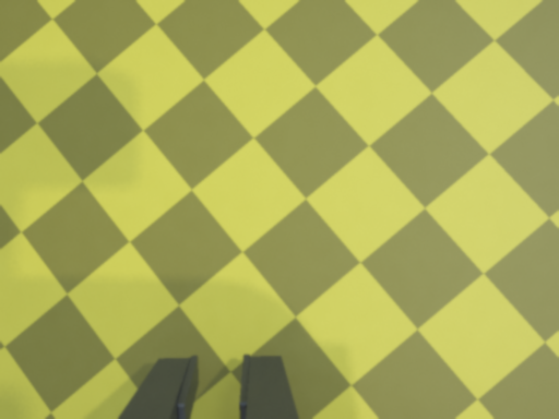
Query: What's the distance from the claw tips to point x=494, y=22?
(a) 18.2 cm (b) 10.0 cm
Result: (b)
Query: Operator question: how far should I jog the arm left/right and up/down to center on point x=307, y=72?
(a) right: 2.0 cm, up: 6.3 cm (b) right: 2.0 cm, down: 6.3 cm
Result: (a)
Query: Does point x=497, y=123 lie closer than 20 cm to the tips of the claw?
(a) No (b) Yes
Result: (b)
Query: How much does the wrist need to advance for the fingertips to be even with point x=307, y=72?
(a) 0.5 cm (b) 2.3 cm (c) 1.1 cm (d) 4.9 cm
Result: (b)
